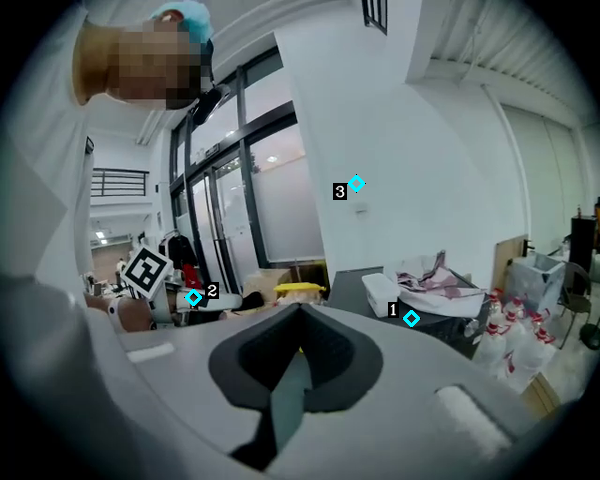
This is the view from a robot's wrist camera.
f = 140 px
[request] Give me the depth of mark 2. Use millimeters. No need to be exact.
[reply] 165 millimetres
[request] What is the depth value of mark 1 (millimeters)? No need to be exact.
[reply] 318 millimetres
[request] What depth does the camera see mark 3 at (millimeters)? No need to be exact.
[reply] 1078 millimetres
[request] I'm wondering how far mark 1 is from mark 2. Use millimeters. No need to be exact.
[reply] 528 millimetres
